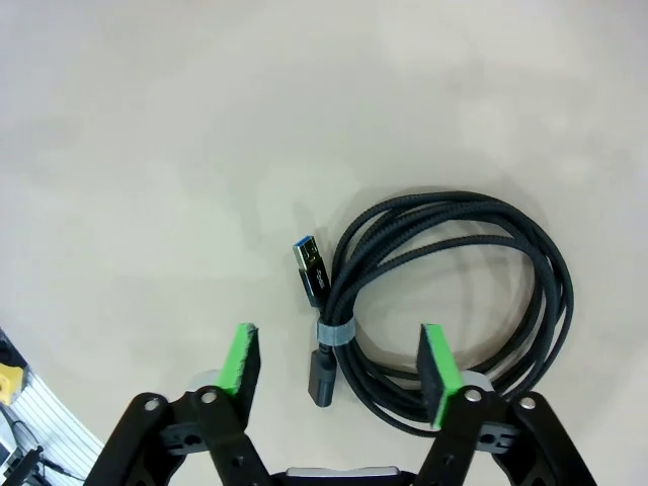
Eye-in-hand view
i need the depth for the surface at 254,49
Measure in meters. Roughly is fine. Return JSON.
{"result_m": 0.16}
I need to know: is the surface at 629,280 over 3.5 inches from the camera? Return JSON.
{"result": true}
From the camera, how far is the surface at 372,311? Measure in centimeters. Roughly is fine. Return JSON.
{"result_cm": 19}
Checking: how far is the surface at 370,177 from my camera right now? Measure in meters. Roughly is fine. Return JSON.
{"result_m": 0.17}
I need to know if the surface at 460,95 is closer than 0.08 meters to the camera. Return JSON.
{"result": false}
